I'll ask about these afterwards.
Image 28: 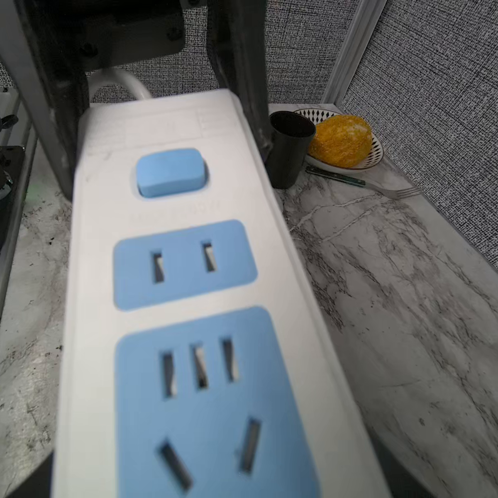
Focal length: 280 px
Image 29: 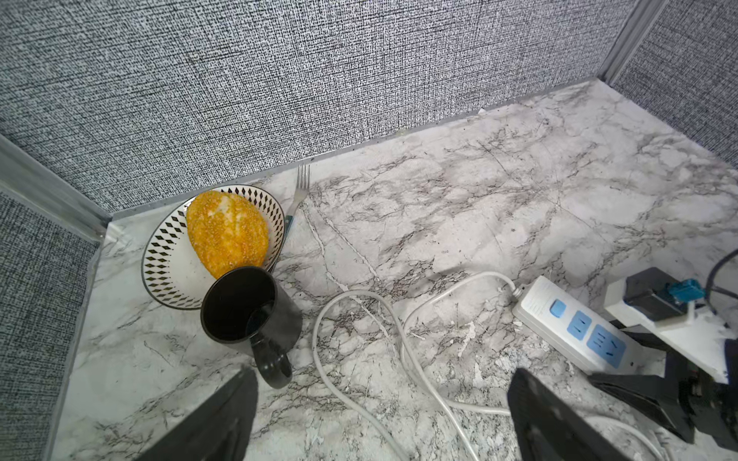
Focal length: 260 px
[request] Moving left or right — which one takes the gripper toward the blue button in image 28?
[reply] Left
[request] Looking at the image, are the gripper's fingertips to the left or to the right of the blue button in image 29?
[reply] Left
